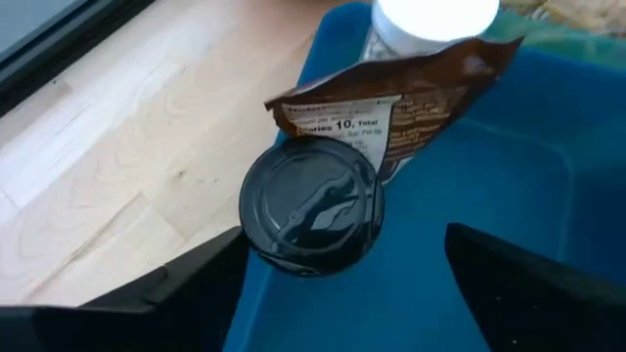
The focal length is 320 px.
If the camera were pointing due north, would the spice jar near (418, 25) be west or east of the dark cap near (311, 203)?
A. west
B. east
B
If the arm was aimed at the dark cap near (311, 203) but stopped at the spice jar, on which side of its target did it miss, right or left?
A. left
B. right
B
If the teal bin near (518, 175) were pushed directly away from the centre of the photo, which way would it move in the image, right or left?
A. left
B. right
B
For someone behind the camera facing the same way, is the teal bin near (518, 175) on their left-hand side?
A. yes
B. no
B
